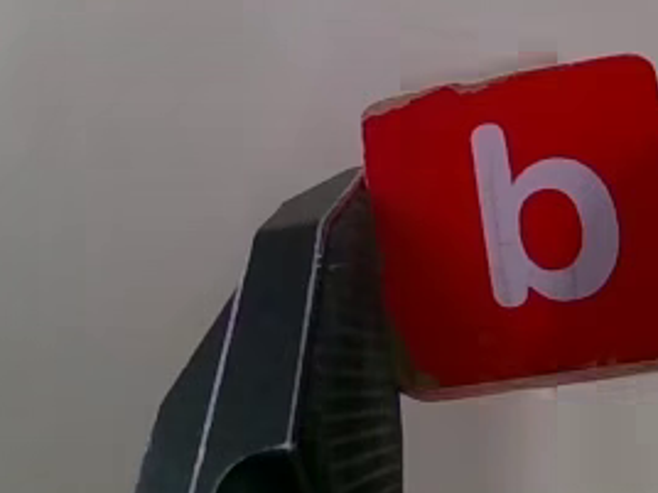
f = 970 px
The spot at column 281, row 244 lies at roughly 9 cm from the camera.
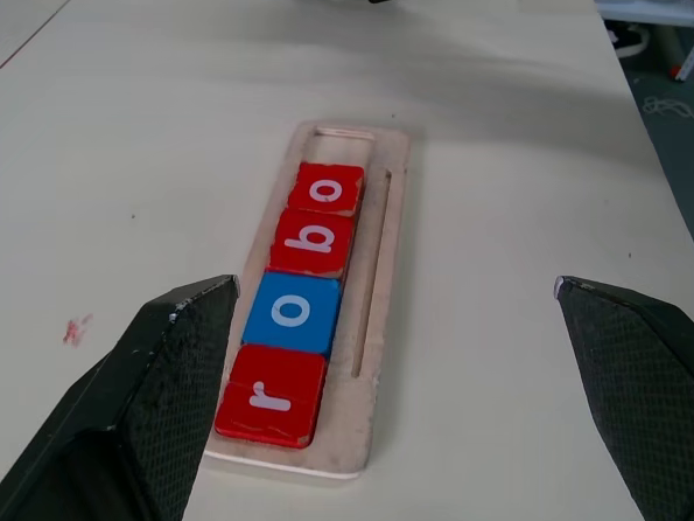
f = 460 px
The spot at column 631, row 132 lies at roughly 25 cm from the camera.
